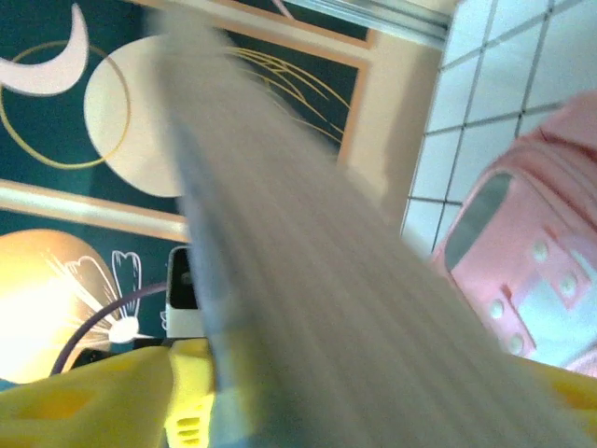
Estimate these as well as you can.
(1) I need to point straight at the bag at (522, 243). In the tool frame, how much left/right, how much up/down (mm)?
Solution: right 166 millimeters, then down 61 millimeters
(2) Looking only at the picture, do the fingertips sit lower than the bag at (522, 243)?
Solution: yes
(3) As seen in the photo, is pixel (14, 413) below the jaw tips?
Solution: yes
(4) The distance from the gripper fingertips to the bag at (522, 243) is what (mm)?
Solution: 248 millimeters
